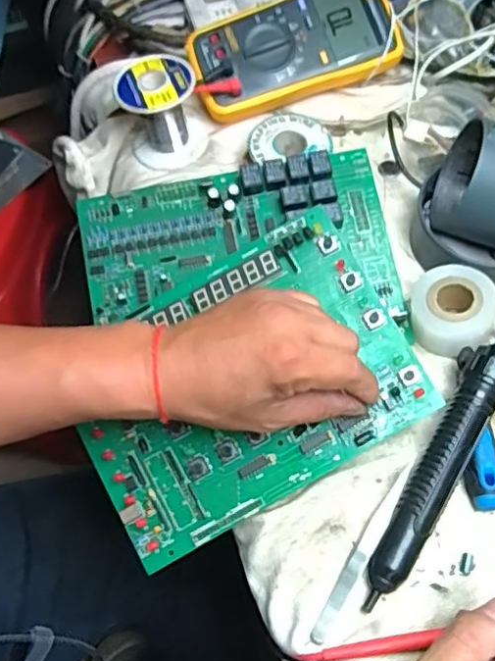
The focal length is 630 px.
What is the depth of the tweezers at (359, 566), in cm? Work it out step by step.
Opposite edges: (405, 467), (315, 646)
Actual size across the view ≈ 12.4 cm
Apparent size = √((405 - 315)² + (646 - 467)²) = 200 px
Depth = focal length · actual size / apparent size = 630 · 12.4 / 200 = 39.1 cm
